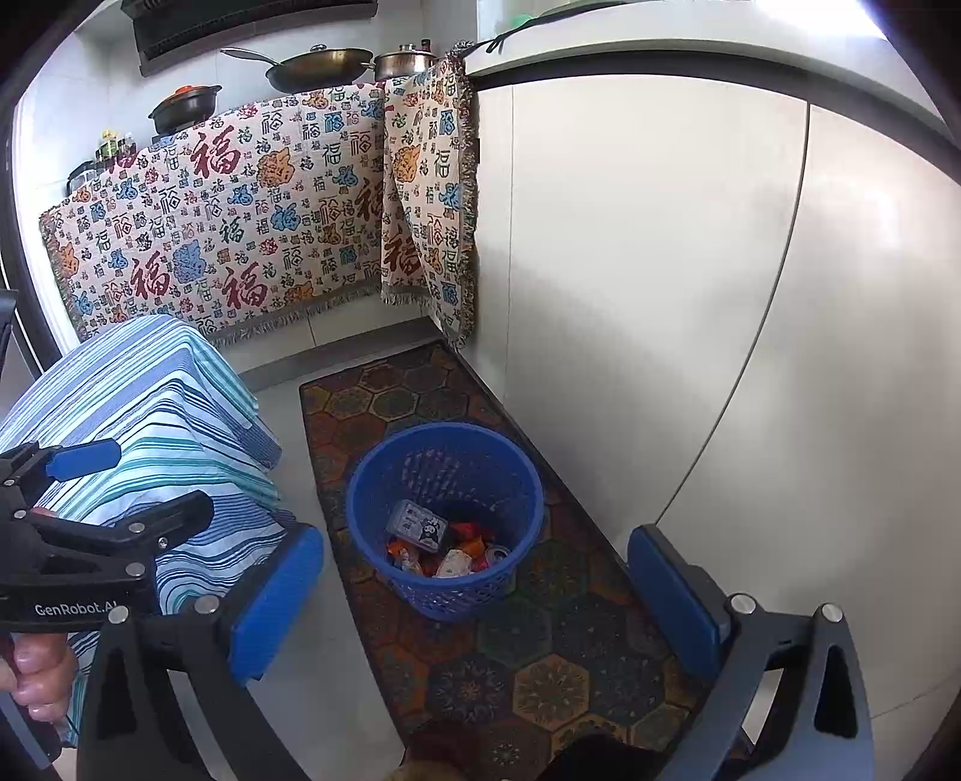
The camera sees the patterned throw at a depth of 24 inches.
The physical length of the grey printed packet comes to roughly 4 inches.
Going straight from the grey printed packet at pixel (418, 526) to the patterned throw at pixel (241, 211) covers 30 inches.
